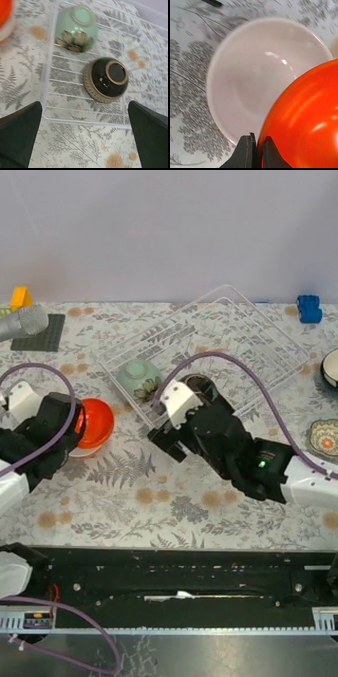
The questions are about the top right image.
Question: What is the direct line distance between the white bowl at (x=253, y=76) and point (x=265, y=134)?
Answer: Best guess: 14.7 cm.

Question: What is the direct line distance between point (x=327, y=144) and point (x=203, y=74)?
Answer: Best guess: 14.5 cm.

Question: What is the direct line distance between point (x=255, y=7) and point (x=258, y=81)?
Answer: Best guess: 7.5 cm.

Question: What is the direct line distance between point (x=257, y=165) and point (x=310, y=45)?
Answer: Best guess: 16.8 cm.

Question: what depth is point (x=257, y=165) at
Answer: That's 9.6 cm.

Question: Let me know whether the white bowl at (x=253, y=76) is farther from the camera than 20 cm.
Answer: Yes

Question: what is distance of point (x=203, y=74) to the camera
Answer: 26.6 cm or so.

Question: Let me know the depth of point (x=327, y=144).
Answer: Depth: 16.6 cm.

